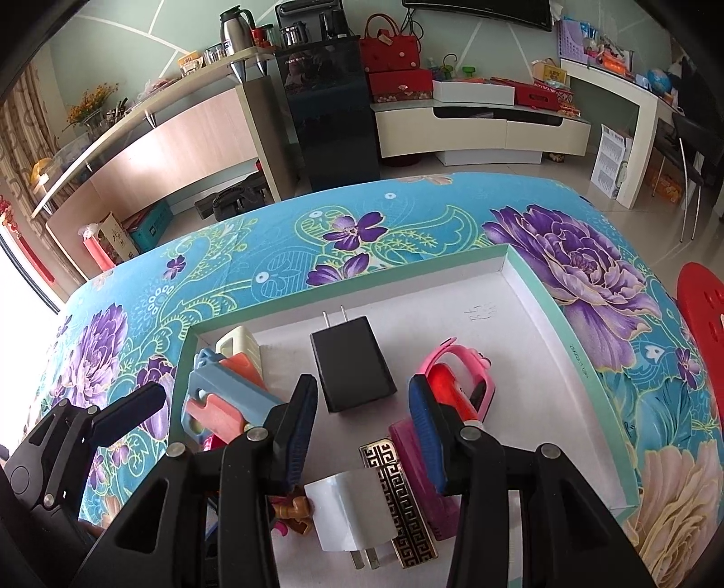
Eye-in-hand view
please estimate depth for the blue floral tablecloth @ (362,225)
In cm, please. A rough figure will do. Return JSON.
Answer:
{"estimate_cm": 29}
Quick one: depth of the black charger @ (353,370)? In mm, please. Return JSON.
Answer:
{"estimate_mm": 164}
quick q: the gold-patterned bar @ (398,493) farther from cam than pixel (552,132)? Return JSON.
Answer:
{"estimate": false}
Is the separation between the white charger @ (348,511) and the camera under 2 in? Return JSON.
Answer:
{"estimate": false}
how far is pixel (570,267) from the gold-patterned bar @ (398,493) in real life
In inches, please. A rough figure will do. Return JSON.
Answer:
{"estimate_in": 10}
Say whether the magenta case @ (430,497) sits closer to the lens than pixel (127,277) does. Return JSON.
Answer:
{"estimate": true}
